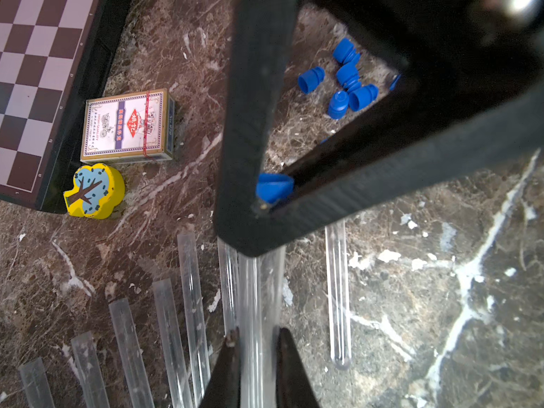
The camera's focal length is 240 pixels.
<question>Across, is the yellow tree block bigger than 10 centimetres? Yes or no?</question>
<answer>no</answer>
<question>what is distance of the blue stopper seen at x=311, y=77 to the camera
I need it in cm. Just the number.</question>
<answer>20.0</answer>
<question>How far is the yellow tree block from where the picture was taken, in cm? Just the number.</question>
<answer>22.3</answer>
